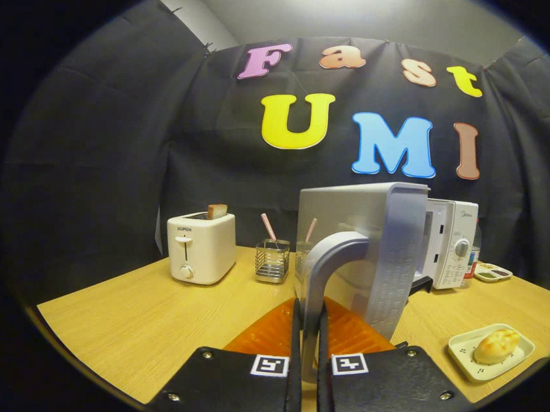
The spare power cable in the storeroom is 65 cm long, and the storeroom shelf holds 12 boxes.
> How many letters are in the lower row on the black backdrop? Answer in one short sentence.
There are three letters in the lower row.
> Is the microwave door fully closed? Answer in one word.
No
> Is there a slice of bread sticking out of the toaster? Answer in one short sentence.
Yes, a slice of bread is sticking out of the toaster.
> How far from the camera would you say the spot at (475,246) is? Answer in a sentence.
I'd estimate 0.334 metres.
> Checking: how far is the white microwave at (450,243) from my camera right now? Answer in a sentence.
The white microwave at (450,243) sits about 0.337 metres away.
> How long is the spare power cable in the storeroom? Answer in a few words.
65 cm long
